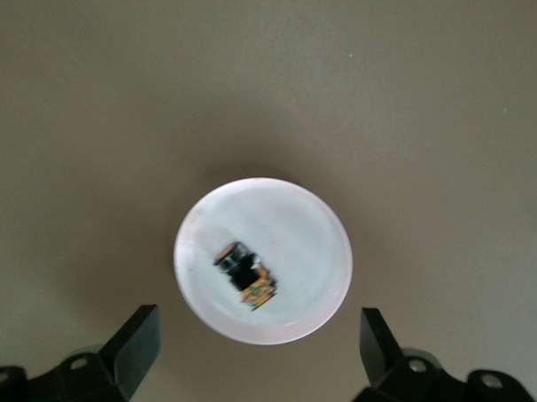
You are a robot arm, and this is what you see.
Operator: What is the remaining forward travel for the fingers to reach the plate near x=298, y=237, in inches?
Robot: About 7.9 inches.
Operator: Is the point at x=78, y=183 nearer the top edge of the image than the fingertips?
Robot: Yes.
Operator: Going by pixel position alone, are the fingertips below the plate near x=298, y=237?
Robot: Yes.
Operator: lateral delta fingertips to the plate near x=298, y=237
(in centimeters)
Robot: Just about 2.6 centimeters to the right.
